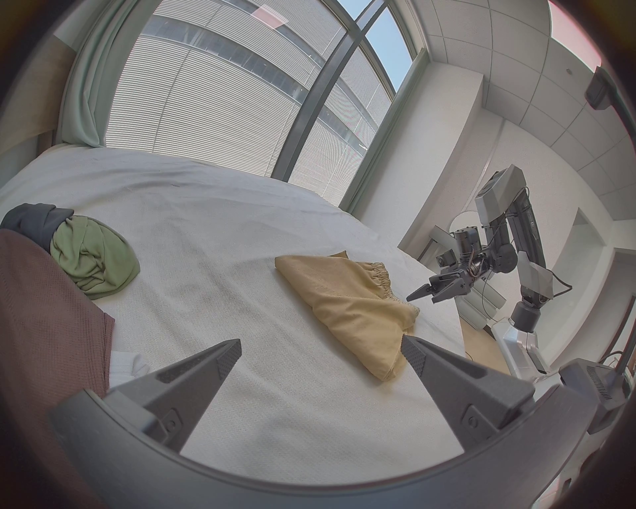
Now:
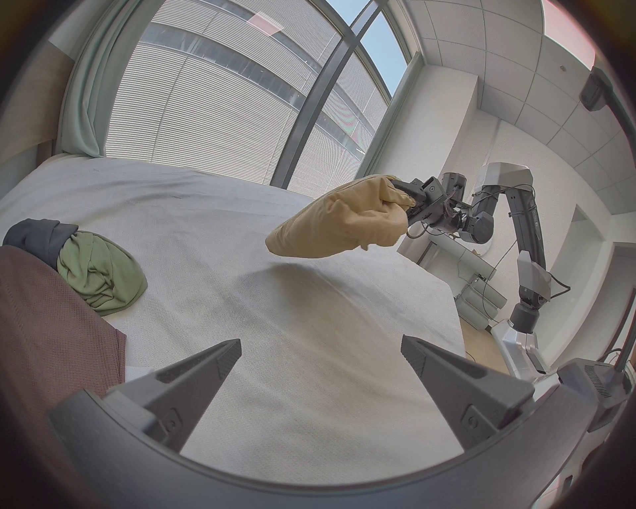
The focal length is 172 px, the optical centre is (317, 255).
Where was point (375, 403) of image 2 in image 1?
[374, 399]
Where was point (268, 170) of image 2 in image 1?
[269, 164]
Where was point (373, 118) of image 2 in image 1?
[377, 114]
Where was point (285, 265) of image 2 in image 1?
[283, 254]
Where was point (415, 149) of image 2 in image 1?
[418, 146]
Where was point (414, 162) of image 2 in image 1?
[417, 159]
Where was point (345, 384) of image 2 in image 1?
[343, 378]
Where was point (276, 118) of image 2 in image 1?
[278, 112]
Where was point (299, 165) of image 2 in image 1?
[301, 159]
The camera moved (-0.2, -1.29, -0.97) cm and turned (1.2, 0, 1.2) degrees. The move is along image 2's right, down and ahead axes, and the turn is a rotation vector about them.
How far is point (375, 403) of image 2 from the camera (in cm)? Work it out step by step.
Match in image 1: (374, 399)
Lens distortion: too large to triangulate
Depth by eye ~ 17.0 cm
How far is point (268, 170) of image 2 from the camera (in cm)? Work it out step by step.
Match in image 1: (269, 164)
Lens distortion: too large to triangulate
Depth by eye ~ 131.2 cm
